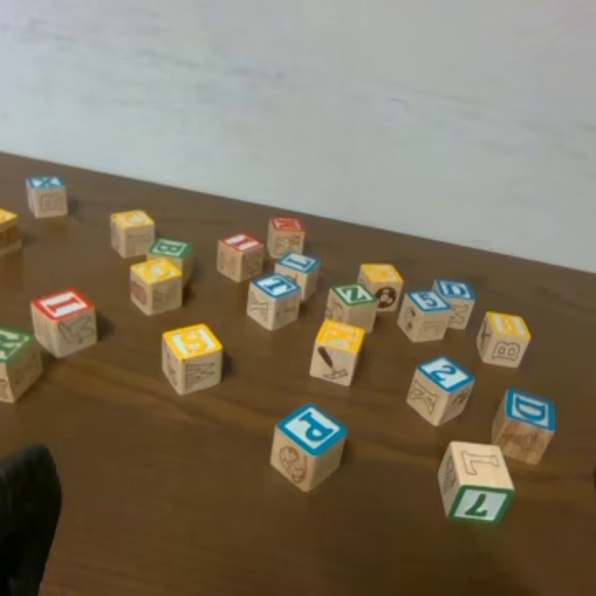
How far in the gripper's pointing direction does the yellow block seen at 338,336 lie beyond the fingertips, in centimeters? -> 25.7cm
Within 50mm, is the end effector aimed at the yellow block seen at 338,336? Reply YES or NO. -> NO
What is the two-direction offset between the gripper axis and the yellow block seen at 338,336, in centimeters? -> right: 0.8cm and down: 11.1cm
